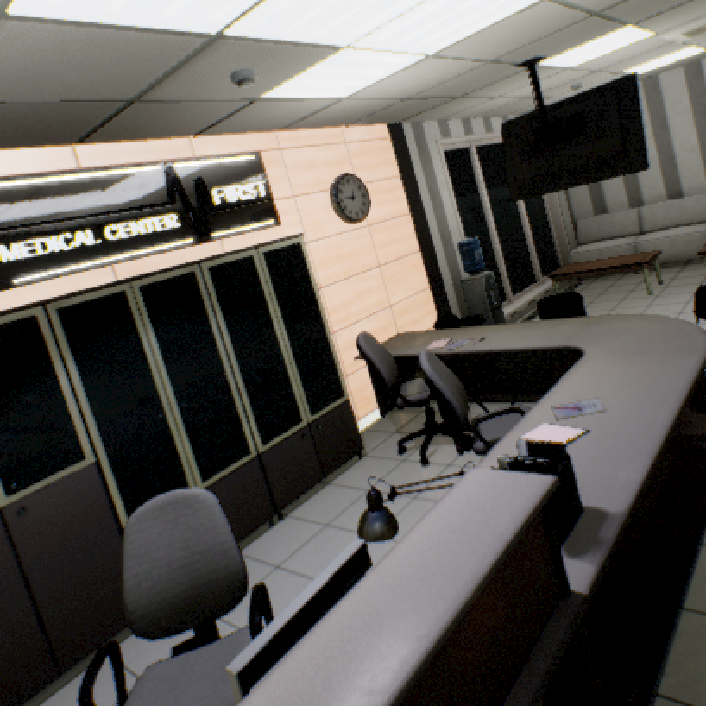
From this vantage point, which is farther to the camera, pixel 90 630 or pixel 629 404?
pixel 90 630

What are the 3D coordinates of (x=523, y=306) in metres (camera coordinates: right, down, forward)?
(2.87, -0.81, 8.99)

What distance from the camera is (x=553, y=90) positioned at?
742 centimetres

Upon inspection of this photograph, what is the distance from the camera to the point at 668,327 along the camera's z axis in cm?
409

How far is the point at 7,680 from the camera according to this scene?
11.3ft

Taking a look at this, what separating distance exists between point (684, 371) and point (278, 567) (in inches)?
118

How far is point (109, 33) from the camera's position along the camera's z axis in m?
2.42

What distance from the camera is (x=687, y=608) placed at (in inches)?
107

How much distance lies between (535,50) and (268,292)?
3.35 metres

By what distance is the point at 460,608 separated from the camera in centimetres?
142

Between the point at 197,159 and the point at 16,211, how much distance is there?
152cm

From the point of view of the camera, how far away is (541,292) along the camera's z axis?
9.23 metres

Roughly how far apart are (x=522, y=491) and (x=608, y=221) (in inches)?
382

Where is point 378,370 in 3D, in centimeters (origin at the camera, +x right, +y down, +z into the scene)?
(24, 12, 485)

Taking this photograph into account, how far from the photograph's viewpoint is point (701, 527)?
311 cm

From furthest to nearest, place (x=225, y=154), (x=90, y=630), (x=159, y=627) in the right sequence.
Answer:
1. (x=225, y=154)
2. (x=90, y=630)
3. (x=159, y=627)

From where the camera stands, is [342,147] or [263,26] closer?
[263,26]

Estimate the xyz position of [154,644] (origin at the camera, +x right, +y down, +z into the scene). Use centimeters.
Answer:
(-120, 175, 379)

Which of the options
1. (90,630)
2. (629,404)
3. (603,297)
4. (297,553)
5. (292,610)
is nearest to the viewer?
(292,610)

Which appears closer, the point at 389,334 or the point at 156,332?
the point at 156,332

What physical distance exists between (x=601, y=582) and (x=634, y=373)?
5.65ft

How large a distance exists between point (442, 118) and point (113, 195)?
15.9 ft

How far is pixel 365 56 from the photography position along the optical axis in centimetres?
366
